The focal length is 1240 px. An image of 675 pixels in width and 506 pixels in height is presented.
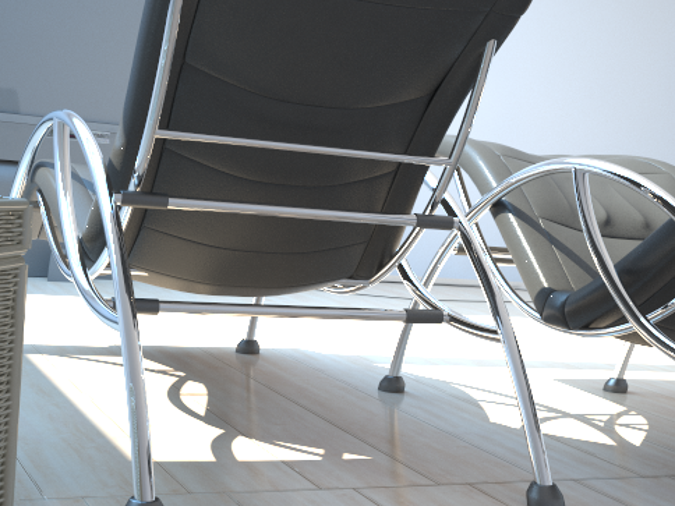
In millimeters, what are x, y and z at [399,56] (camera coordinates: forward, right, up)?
(2408, 121, 381)

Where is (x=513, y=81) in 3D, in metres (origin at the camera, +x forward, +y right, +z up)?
(6.94, 1.00, 0.97)

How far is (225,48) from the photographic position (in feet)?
7.62

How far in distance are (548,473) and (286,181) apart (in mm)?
793

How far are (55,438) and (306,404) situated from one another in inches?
29.2

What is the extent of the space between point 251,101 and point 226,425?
79cm

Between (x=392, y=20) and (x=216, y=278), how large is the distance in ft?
2.37

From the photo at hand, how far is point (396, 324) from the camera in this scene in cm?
493

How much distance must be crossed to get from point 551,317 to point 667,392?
120 cm

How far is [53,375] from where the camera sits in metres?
3.24

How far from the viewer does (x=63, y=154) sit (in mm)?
2755

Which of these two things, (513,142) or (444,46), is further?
(513,142)

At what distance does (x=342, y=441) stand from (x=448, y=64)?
33.8 inches

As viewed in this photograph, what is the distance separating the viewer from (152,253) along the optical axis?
2.65 m

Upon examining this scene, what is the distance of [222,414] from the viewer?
291 cm

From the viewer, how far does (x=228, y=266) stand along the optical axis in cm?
269

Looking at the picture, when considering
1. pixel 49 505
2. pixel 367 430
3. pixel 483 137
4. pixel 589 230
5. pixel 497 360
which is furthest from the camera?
pixel 483 137

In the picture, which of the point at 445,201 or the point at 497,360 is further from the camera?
the point at 497,360

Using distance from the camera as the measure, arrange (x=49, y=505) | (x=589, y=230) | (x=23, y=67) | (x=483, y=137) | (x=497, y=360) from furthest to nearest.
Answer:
(x=483, y=137)
(x=23, y=67)
(x=497, y=360)
(x=589, y=230)
(x=49, y=505)

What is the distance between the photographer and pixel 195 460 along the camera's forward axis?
96.7 inches

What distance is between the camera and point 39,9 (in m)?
5.45

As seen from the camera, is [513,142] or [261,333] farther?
[513,142]

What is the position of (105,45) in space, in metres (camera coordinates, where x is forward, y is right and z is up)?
(5.59, -1.02, 0.92)
